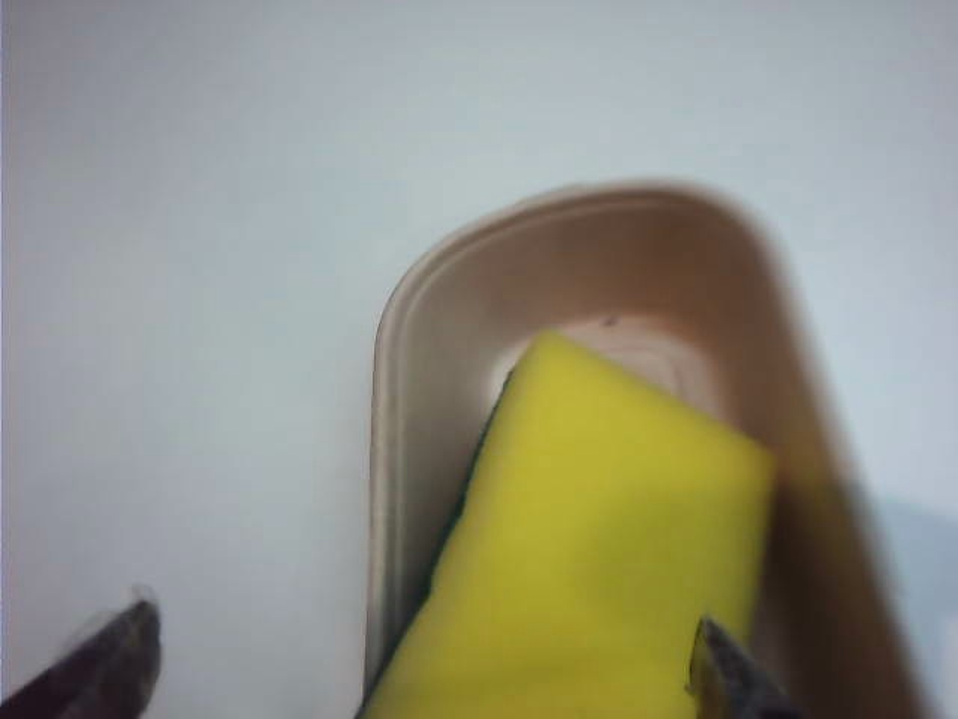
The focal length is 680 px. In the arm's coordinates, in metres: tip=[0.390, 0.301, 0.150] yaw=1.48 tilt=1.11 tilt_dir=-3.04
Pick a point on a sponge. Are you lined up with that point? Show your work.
Sponge: at (599, 539)
Spot straight below the gripper: (536, 665)
Gap right in the image ≈ 0.014 m
Gap up in the image ≈ 0.025 m
Image right, in the arm's axes = (cos(yaw), sin(yaw)) = (cos(1.48), sin(1.48)) = (0.091, 0.996)
Image up, in the arm's axes = (-sin(yaw), cos(yaw)) = (-0.996, 0.091)
Move = gap right × image right + gap up × image up = 0.014 × (0.091, 0.996) + 0.025 × (-0.996, 0.091) = (-0.024, 0.016) m
Target = tip + move = (0.390, 0.301) + (-0.024, 0.016) = (0.366, 0.317) m
Length of the move = √((-0.024)² + 0.016²) = 0.029 m
Lined up (within 0.02 m)? 0.029 ≥ 0.02, so no
